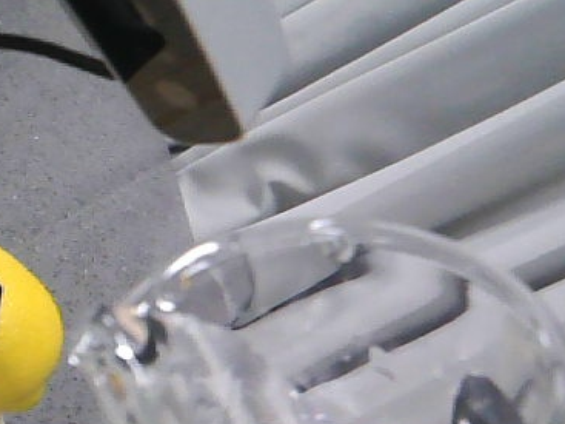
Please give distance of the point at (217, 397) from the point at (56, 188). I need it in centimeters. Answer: Best guess: 51.1 centimeters.
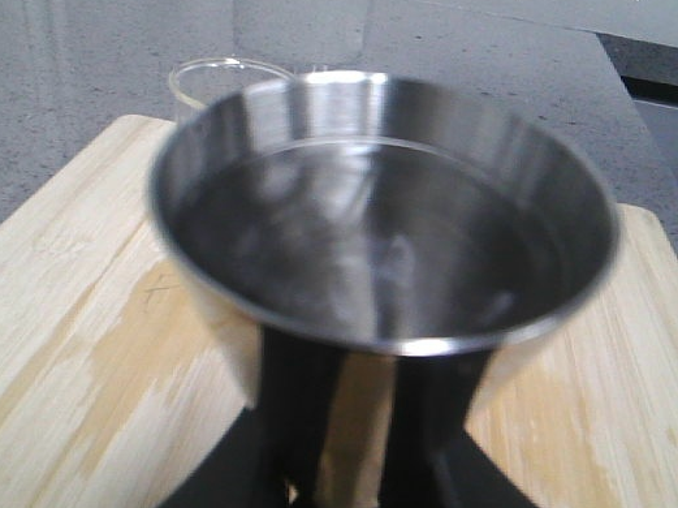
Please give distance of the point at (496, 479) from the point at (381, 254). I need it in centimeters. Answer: Best guess: 4.1 centimeters.
